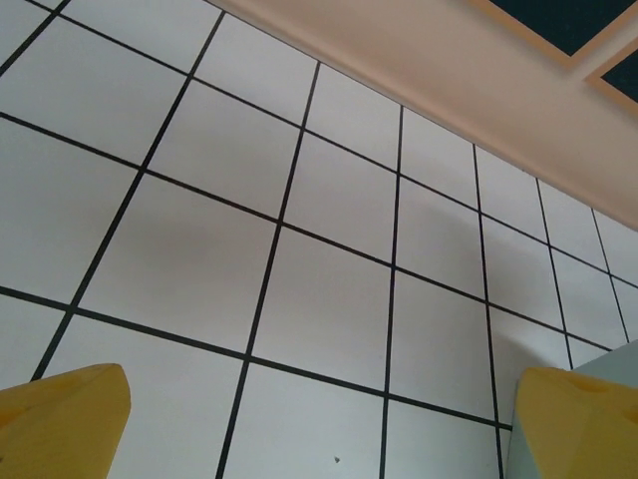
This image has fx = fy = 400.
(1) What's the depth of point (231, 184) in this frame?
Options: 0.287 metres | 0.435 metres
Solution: 0.287 metres
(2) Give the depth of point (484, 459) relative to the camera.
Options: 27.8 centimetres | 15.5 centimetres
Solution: 27.8 centimetres
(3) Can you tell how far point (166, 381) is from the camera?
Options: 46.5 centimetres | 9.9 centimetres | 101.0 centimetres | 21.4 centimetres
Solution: 21.4 centimetres
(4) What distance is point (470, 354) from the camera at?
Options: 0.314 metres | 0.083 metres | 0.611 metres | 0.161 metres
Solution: 0.314 metres
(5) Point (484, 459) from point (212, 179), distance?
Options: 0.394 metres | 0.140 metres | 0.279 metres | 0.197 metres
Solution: 0.279 metres
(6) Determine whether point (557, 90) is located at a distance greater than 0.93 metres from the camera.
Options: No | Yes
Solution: No
